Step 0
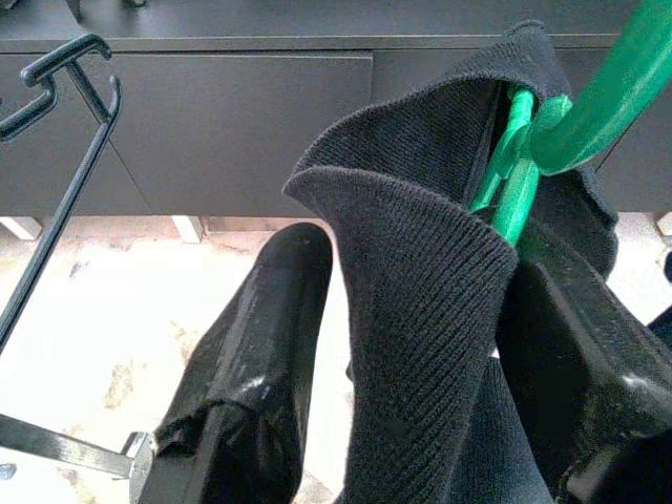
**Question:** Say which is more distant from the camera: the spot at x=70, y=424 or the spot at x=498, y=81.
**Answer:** the spot at x=70, y=424

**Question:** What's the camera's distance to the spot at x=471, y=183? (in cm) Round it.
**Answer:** about 11cm

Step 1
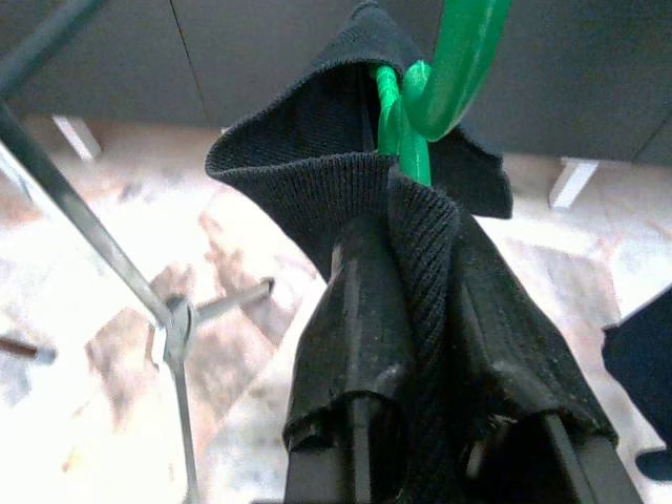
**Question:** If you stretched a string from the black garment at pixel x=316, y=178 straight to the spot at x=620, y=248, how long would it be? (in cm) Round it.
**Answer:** about 105cm

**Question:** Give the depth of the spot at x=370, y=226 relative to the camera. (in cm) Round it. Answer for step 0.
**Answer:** about 8cm

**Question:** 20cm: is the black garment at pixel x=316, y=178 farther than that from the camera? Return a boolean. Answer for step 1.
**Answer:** false

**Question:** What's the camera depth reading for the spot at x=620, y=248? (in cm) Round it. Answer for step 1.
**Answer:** about 93cm

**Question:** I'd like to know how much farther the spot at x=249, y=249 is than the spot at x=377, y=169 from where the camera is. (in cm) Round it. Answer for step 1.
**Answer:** about 83cm

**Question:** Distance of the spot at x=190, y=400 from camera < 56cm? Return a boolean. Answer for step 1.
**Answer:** false

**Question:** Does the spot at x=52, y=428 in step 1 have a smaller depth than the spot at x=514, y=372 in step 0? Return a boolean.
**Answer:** false

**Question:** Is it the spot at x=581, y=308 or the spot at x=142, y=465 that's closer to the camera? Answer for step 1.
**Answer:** the spot at x=142, y=465

